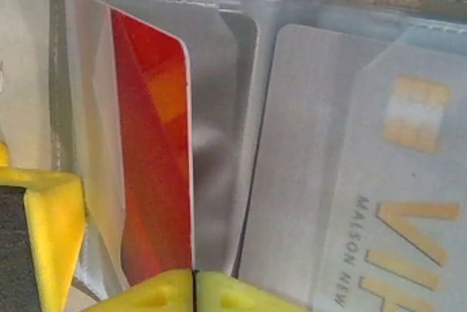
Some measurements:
Q: Scanning the photo from top to bottom, do you reach the white VIP card at (435,208) after the red credit card at (155,141)?
A: yes
Q: If someone at the camera is told to take the rightmost of the two, which do they pick, the red credit card at (155,141) or the white VIP card at (435,208)?
A: the white VIP card
Q: Sorting by position in the frame with the highest in the image listed first, which of the red credit card at (155,141) or the white VIP card at (435,208) comes first?
A: the red credit card
